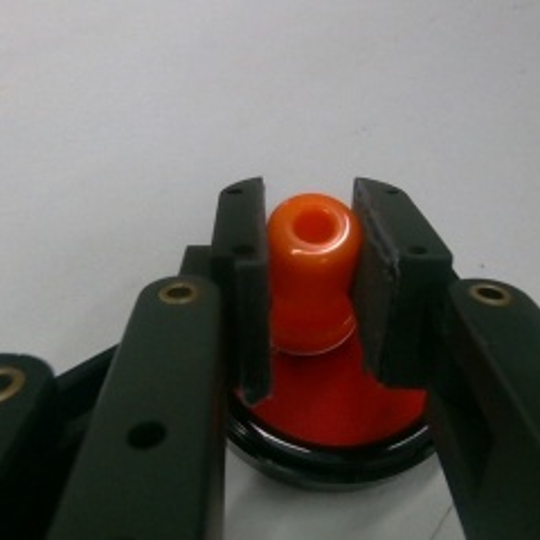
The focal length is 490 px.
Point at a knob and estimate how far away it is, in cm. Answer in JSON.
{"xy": [311, 264], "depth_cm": 9.3}
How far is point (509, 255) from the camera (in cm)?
14.4
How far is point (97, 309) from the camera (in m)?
0.129
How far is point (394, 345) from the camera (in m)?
0.082
